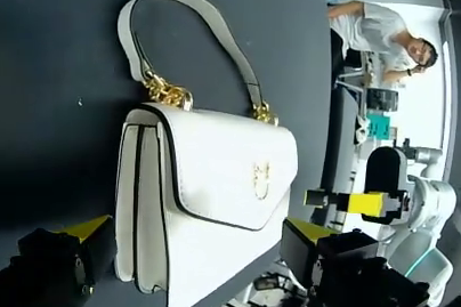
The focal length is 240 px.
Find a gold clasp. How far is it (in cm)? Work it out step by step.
Position in the image: (167, 94)
Opposite edges: (143, 81), (192, 106)
Apparent span = √((192 - 143)² + (106 - 81)²) = 55 px
Actual span ≈ 3.7 cm
Depth = focal length · actual span / apparent span = 240 · 3.7 / 55 = 16.1 cm
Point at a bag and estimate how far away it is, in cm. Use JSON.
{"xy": [204, 177], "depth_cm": 13.9}
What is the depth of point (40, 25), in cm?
10.3
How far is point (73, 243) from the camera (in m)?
0.07
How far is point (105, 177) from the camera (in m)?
0.15
